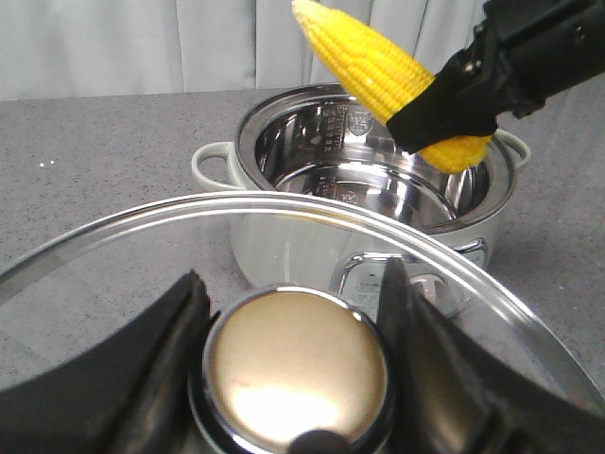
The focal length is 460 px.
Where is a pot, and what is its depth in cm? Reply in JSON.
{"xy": [307, 141], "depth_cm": 48.6}
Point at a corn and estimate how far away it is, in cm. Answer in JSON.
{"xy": [374, 70], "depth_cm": 33.1}
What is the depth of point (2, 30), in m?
0.614
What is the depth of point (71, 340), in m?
0.381
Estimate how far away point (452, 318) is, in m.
0.175
